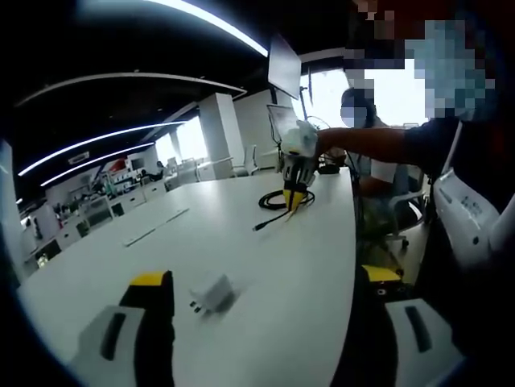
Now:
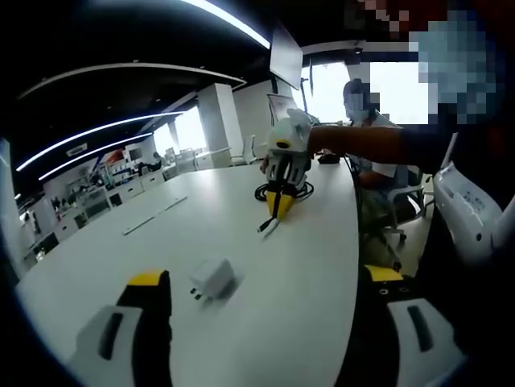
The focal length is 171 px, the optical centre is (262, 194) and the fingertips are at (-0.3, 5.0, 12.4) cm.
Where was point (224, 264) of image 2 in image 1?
[222, 279]
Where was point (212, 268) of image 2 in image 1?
[211, 282]
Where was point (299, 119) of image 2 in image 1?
[306, 131]
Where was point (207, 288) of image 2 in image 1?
[206, 301]
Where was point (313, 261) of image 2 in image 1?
[312, 270]
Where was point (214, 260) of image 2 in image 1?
[215, 274]
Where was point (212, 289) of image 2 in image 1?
[211, 302]
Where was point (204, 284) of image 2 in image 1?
[203, 297]
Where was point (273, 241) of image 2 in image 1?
[273, 248]
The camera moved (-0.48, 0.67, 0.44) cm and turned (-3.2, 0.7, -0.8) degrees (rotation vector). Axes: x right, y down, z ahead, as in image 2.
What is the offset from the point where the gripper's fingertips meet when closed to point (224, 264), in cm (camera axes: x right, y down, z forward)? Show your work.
Same point in image 1: (222, 279)
Lens distortion: too large to triangulate
Estimated depth ≈ 19.5 cm
Right of the camera ≈ -4.7 cm
Down from the camera ≈ 8.6 cm
From the fingertips = (right, down, depth) − fingertips = (-4.7, 8.6, 19.5) − (-0.3, 5.0, 12.4) = (-4.4, 3.6, 7.1) cm
Between the fingers? no
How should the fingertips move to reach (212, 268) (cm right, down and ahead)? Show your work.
Same point in image 1: (211, 282)
Lens distortion: too large to triangulate
Estimated depth ≈ 18.5 cm
Right of the camera ≈ -6.0 cm
Down from the camera ≈ 9.0 cm
From the fingertips = (right, down, depth) − fingertips = (-6.0, 9.0, 18.5) − (-0.3, 5.0, 12.4) = (-5.7, 4.0, 6.1) cm
Between the fingers? no
